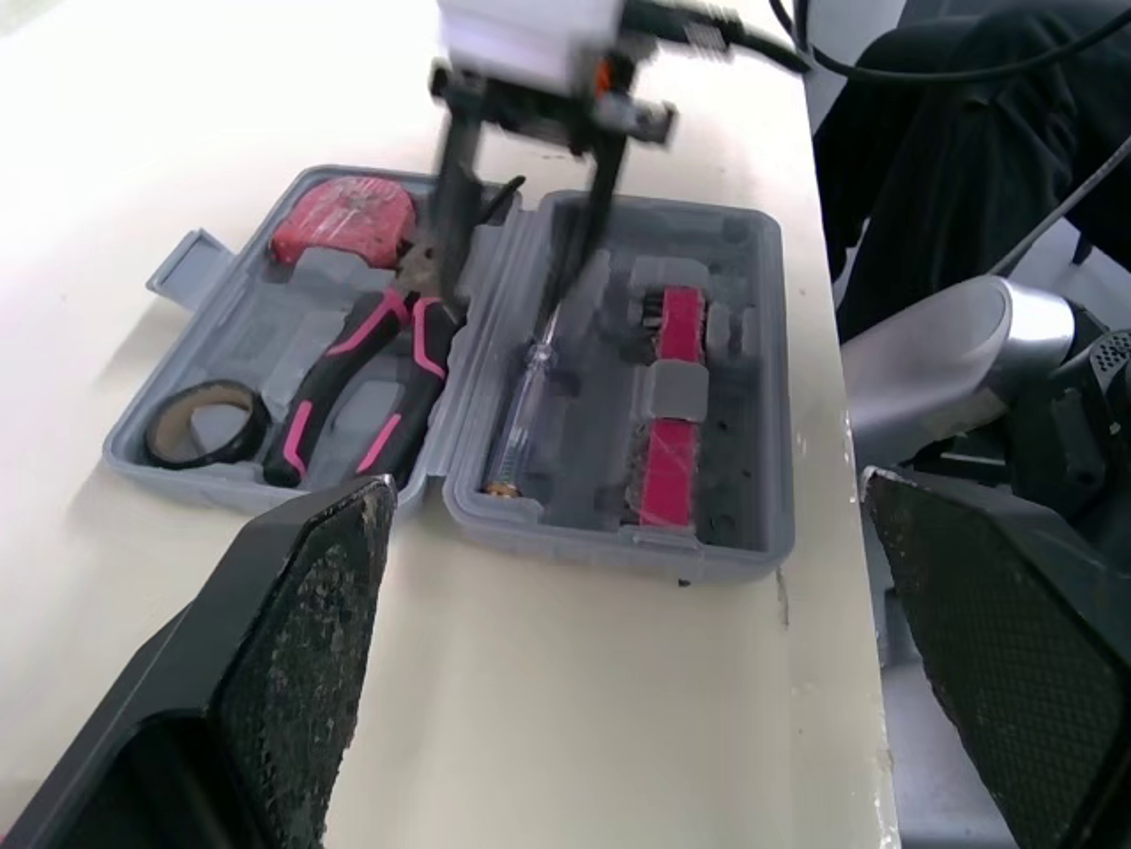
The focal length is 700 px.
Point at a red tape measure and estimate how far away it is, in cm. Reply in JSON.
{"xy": [347, 216], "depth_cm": 32.3}
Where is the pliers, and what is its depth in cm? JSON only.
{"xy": [326, 384], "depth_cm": 25.9}
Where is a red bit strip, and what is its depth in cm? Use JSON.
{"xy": [674, 425], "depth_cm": 25.4}
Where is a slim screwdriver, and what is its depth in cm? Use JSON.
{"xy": [532, 398], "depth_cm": 26.9}
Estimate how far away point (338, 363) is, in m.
0.265
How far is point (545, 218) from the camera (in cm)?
33.4
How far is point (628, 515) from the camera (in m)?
0.237
